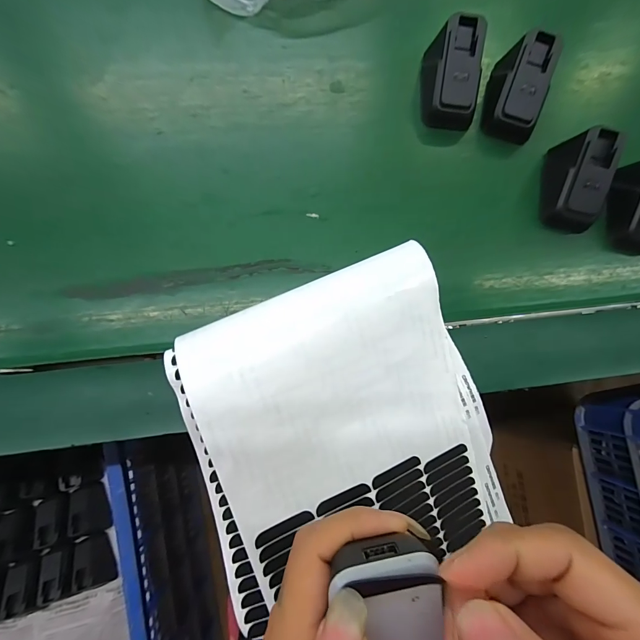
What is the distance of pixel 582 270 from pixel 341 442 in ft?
0.780

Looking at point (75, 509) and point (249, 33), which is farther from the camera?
point (75, 509)

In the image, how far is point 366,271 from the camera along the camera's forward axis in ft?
0.738

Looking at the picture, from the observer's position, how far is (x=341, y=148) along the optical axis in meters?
0.284

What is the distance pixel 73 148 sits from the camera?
5.540 feet

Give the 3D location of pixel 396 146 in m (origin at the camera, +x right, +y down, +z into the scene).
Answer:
(0.063, -0.140, 0.288)

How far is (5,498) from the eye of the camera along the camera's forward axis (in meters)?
0.469

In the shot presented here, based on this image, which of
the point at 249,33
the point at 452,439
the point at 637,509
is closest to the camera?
the point at 452,439

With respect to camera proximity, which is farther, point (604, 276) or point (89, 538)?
point (89, 538)

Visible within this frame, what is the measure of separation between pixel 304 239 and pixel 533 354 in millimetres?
197

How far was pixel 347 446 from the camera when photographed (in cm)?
21.3

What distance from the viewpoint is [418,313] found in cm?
22.2

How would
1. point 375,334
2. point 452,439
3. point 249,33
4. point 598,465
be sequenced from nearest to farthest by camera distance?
point 375,334 < point 452,439 < point 249,33 < point 598,465

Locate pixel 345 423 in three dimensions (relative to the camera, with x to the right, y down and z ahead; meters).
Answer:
(0.017, 0.066, 0.213)

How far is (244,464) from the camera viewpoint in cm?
19.2

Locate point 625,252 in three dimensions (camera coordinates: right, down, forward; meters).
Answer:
(0.252, -0.055, 0.274)

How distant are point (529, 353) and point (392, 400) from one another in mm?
120

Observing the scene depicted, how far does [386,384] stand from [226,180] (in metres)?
0.196

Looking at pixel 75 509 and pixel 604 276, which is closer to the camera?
pixel 604 276

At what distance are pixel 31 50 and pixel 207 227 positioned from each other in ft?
5.418

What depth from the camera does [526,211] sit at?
280 mm

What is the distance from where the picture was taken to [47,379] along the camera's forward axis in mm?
239

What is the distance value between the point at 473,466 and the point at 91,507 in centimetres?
51.9
